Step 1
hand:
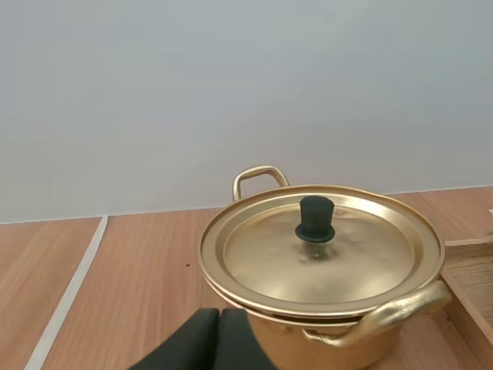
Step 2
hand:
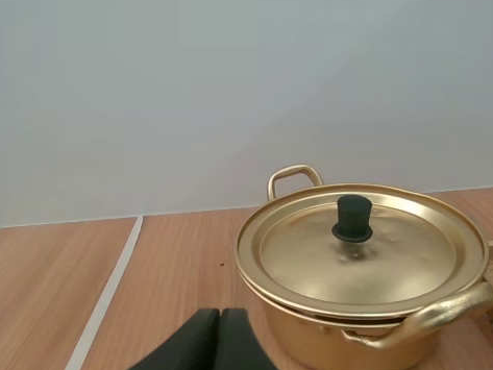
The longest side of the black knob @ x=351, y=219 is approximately 31 millimeters.
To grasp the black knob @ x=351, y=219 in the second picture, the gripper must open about 21 millimeters.
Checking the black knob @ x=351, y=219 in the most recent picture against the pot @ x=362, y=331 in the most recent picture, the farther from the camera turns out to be the black knob.
